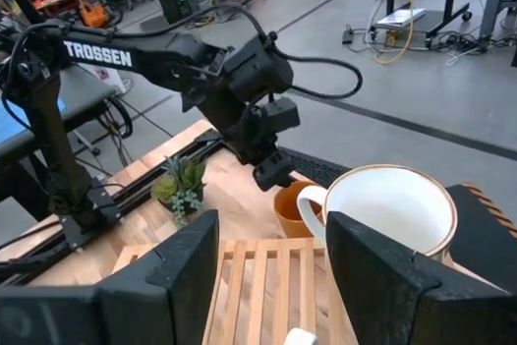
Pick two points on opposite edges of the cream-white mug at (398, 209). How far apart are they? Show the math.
True span ~ 12.8 cm
Edge pixels: (297, 197), (456, 216)
Span in pixels = sqrt((456 - 297)**2 + (216 - 197)**2) = 160 px
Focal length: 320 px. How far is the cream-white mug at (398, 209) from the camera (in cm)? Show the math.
Distance from the camera = focal length * true span / span in pixels = 320 * 12.8 / 160 = 25.6 cm
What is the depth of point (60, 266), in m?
0.686
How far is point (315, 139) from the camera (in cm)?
204.6
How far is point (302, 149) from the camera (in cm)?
199.6
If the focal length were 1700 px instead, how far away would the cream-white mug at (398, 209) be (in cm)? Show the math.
Distance from the camera = focal length * true span / span in pixels = 1700 * 12.8 / 160 = 136.0 cm
